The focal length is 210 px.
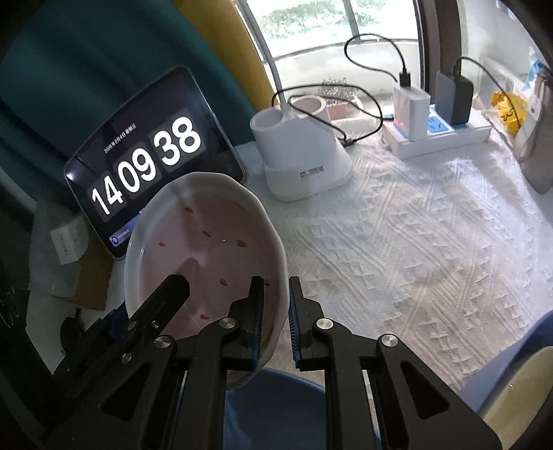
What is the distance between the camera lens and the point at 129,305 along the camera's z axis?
11.2 cm

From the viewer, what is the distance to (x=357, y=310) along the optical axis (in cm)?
15.6

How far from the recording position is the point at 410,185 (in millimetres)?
193

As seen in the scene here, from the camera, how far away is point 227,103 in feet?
0.77

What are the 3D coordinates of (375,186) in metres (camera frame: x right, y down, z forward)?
(0.109, -0.043, 0.208)

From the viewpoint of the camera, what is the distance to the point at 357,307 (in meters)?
0.16

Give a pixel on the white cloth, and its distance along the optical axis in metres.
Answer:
(415, 242), 0.165 metres

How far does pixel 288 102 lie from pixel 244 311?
0.22 meters

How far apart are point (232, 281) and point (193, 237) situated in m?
0.04

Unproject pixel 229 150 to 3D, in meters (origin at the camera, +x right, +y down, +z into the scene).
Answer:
(-0.052, -0.090, 0.238)

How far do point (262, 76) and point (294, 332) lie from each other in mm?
273

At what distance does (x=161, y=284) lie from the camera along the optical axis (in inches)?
4.48

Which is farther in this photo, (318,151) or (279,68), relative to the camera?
(279,68)

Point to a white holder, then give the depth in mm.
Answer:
(301,156), 229 mm

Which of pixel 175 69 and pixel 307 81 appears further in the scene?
pixel 307 81

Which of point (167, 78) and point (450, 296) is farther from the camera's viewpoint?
point (167, 78)

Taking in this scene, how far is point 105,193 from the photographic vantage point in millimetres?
229

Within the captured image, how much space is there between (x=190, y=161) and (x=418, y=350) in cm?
30.3

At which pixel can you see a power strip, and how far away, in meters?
[439, 135], 0.182 meters

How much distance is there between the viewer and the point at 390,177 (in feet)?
0.68
